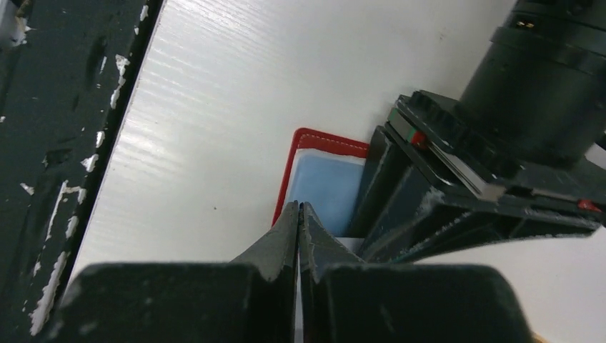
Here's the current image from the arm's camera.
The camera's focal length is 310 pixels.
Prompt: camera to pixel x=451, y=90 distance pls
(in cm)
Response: roughly 19.2 centimetres

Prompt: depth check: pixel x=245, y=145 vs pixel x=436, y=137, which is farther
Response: pixel x=245, y=145

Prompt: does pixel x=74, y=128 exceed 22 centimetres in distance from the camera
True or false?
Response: false

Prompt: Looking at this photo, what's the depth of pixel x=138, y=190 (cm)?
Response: roughly 15.6 centimetres

